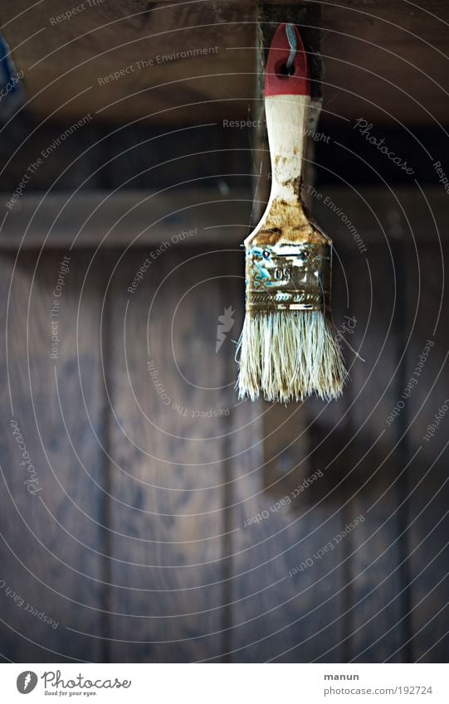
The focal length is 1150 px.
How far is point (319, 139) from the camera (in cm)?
72.8
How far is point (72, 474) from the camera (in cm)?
73.4
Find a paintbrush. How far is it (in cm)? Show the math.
Location: (287, 256)
Opposite edges: (287, 24), (290, 399)
Size in pixels = √((290 − 287)² + (399 − 24)²) = 375 px
Actual size ≈ 22.1 cm
Depth = focal length × actual size ÷ size in pixels = 1150 × 22.1 ÷ 375 = 67.8 cm
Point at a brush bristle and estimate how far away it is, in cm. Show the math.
Location: (290, 356)
Opposite edges: (237, 351), (343, 362)
Size in pixels = √((343 − 237)² + (362 − 351)²) = 107 px
Actual size ≈ 6.3 cm
Depth = focal length × actual size ÷ size in pixels = 1150 × 6.3 ÷ 107 = 67.7 cm
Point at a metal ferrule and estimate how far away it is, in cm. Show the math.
Location: (288, 277)
Opposite edges: (246, 282), (330, 271)
Size in pixels = √((330 − 246)² + (282 − 271)²) = 85 px
Actual size ≈ 5.0 cm
Depth = focal length × actual size ÷ size in pixels = 1150 × 5.0 ÷ 85 = 67.6 cm
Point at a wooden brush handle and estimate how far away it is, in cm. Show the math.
Location: (286, 114)
Opposite edges: (285, 24), (286, 200)
Size in pixels = √((286 − 285)² + (200 − 24)²) = 176 px
Actual size ≈ 10.3 cm
Depth = focal length × actual size ÷ size in pixels = 1150 × 10.3 ÷ 176 = 67.3 cm
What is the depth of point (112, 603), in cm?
73.1
